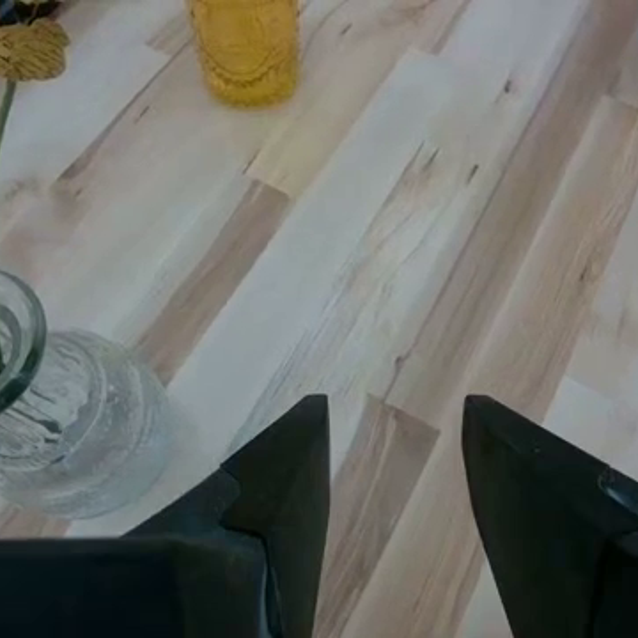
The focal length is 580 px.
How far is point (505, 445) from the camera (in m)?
0.08
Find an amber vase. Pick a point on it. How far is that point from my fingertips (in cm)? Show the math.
Where the fingertips would meet: at (397, 425), depth ~ 11.0 cm
Amber vase: at (245, 29), depth ~ 31.7 cm
Forward = object depth - fingertip depth = 31.7 - 11.0 = 20.7 cm
Right of the fingertips ~ -6.5 cm
Down from the fingertips ~ -18.3 cm
Total distance = sqrt(forward**2 + right**2 + down**2) = sqrt(20.7**2 + (-6.5)**2 + (-18.3)**2) = 28.4 cm
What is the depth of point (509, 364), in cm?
30.5
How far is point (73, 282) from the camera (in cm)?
31.3
